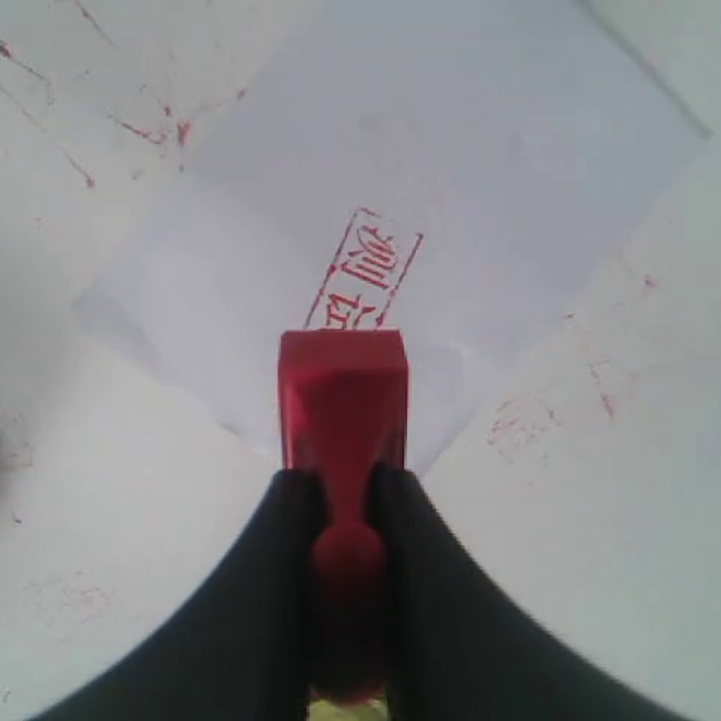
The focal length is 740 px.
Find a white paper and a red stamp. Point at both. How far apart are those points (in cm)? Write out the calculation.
White paper: pixel (487, 143), depth ≈ 19.3 cm
Red stamp: pixel (376, 251), depth ≈ 19.6 cm
Difference in the image plane ≈ 4.0 cm
Depth difference = 19.6 - 19.3 = 0.3 cm
Total distance = √(difference in the image plane² + depth difference²) = √(4.0² + 0.3²) = 4.0 cm
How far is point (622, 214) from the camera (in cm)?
20.6
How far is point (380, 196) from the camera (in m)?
0.19
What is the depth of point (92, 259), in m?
0.18
